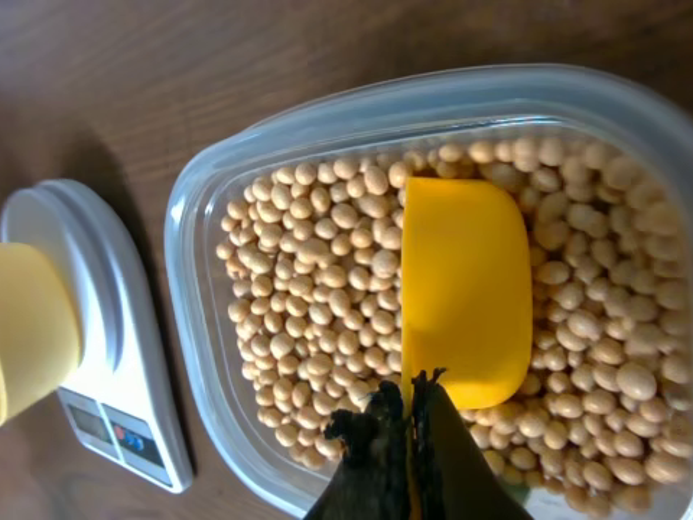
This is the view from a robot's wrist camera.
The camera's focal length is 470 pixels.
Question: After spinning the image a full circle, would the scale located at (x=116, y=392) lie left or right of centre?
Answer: Left

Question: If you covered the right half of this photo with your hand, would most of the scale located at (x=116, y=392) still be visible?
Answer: Yes

